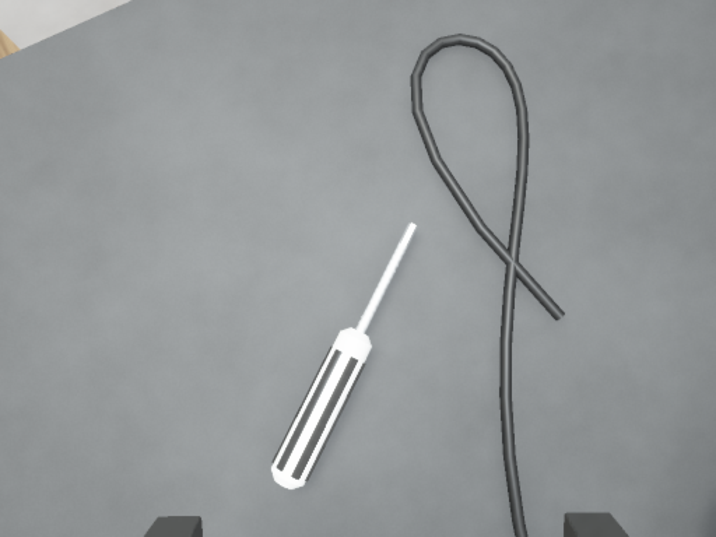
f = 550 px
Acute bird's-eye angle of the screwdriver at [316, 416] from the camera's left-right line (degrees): 63°
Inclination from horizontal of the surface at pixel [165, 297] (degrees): 0°
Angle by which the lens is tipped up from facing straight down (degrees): 9°
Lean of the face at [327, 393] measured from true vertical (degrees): 83°
